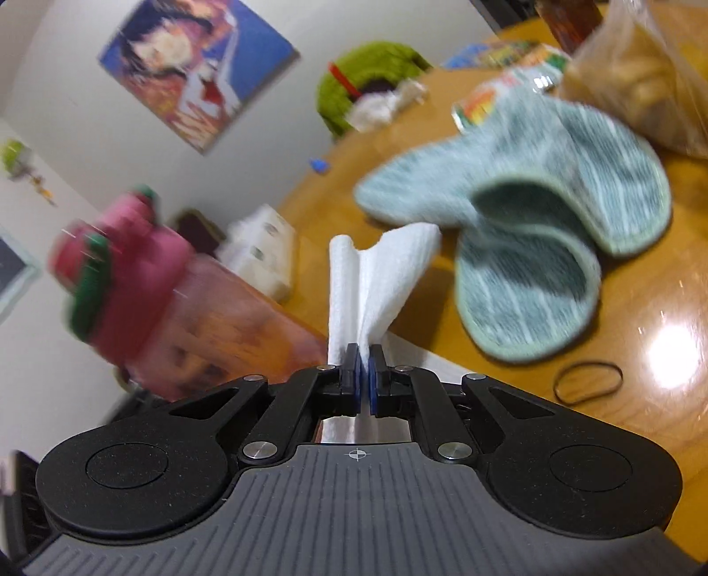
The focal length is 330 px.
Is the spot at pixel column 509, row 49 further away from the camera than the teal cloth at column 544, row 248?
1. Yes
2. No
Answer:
1
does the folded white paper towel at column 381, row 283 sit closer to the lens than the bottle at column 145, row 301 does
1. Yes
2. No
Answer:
2
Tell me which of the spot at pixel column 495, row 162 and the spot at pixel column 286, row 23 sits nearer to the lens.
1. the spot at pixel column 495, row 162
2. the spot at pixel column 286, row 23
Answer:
1
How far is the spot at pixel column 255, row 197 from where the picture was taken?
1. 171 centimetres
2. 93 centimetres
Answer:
1
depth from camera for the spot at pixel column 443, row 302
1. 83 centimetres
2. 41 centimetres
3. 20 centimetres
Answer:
3
